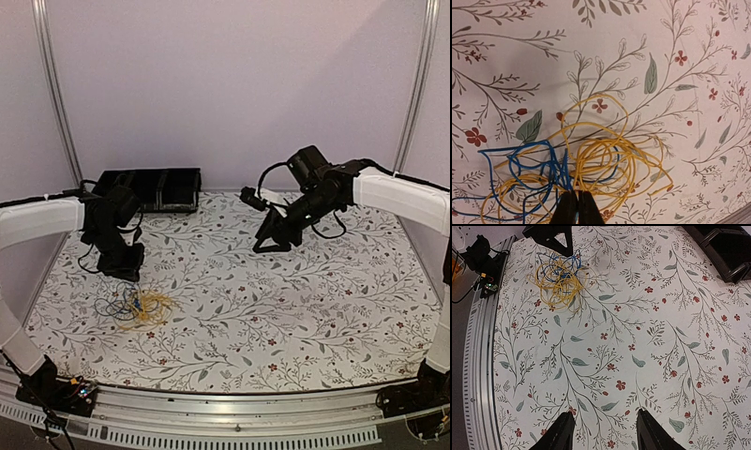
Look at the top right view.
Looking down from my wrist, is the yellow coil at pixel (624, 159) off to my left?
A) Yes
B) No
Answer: B
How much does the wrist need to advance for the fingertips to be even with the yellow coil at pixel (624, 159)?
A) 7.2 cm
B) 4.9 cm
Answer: A
